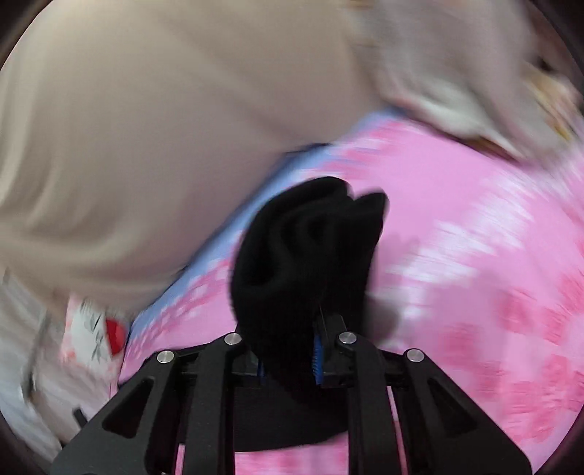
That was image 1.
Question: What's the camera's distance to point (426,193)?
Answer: 0.22 m

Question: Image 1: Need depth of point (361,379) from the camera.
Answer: 0.06 m

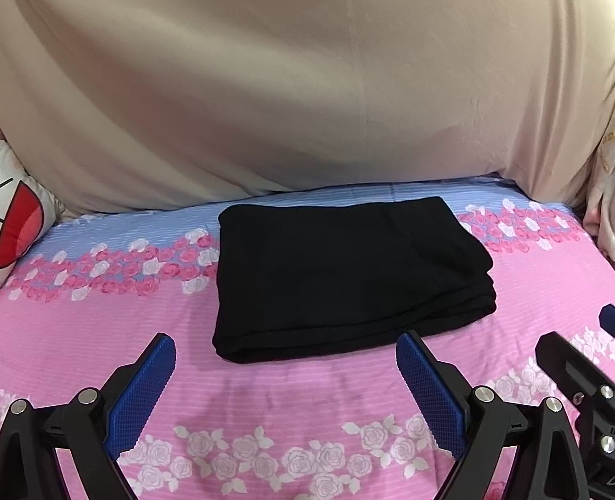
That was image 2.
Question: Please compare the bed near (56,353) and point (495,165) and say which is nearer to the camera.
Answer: the bed near (56,353)

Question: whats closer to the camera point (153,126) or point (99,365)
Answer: point (99,365)

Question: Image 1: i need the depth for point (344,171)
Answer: 0.36 m

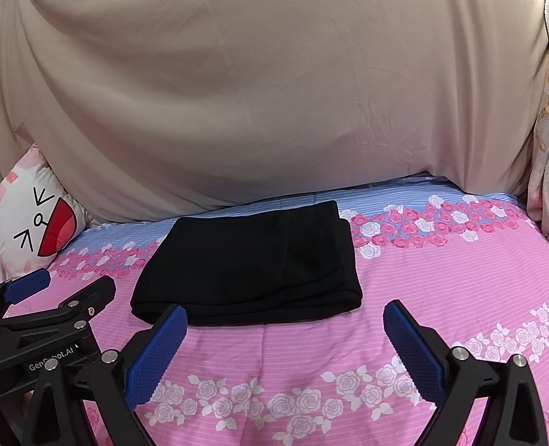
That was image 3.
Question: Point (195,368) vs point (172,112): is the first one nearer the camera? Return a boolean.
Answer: true

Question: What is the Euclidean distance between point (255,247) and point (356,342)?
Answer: 0.18 m

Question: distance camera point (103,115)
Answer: 0.35 m

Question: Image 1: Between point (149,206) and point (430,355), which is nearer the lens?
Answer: point (430,355)

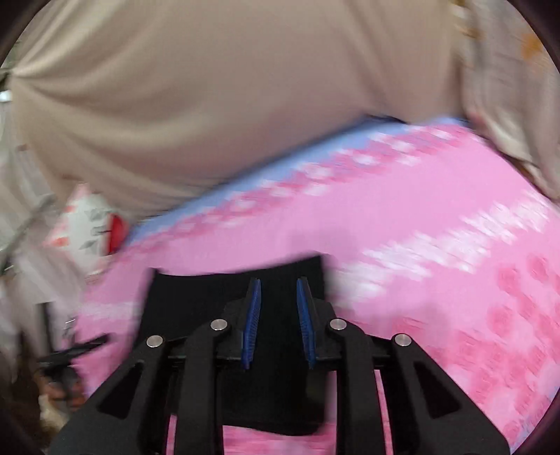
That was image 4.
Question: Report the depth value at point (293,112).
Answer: 0.42 m

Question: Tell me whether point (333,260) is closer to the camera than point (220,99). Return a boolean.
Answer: true

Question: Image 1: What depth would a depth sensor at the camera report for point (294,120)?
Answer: 0.39 m

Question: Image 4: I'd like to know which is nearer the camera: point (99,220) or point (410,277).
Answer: point (410,277)

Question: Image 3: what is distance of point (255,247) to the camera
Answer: 0.33 m

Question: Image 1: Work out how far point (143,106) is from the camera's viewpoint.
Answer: 0.29 m

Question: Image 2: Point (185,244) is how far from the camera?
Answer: 0.40 m

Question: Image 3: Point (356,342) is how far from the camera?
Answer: 0.23 m

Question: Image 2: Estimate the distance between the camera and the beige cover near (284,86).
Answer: 0.30 m

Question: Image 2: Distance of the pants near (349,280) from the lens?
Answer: 0.27 m

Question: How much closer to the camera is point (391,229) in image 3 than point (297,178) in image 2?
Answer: 0.06 m

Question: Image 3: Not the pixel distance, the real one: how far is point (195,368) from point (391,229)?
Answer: 0.36 m

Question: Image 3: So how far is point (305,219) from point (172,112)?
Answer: 0.28 m

